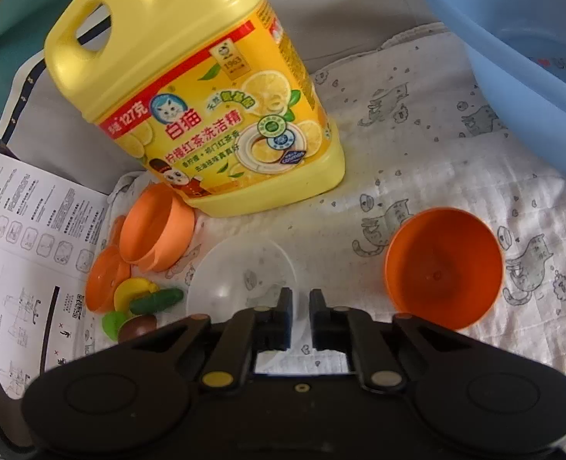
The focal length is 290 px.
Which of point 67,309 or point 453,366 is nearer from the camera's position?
point 453,366

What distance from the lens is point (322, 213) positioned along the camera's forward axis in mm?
215

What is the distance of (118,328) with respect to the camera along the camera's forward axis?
0.253 meters

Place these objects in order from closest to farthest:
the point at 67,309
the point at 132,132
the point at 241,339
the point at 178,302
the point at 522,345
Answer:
the point at 241,339, the point at 522,345, the point at 132,132, the point at 178,302, the point at 67,309

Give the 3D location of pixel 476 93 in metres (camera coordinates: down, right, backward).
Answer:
(-0.118, 0.165, -0.185)

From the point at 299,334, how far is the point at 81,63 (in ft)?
0.794

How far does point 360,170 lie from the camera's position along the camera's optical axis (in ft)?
0.705

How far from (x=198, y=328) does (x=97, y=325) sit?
329 mm

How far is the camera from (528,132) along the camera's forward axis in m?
0.131

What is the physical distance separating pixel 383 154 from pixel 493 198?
3.63 inches

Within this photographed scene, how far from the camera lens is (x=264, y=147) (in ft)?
0.587

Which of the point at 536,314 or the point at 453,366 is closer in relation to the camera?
the point at 453,366

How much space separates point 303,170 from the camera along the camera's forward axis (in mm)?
199

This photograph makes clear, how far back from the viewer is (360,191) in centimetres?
20.7

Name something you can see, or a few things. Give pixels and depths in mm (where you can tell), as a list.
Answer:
- printed instruction sheet (24, 249)
- small orange bowl (444, 266): 150 mm
- blue basin (529, 56)

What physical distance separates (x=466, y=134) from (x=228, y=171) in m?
0.185

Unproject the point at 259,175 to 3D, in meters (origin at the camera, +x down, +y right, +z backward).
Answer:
(-0.039, -0.017, -0.202)

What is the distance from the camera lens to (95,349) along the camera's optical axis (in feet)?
0.964
